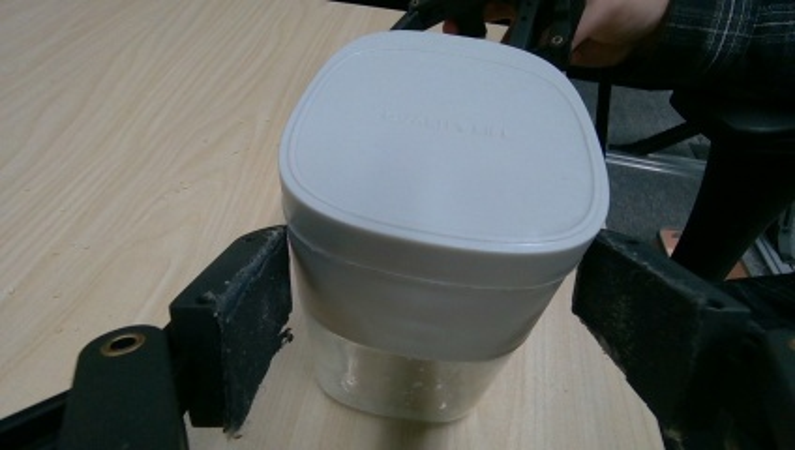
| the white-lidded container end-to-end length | 14.0 centimeters. |
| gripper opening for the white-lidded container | 5.9 centimeters. |
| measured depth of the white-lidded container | 7.5 centimeters. |
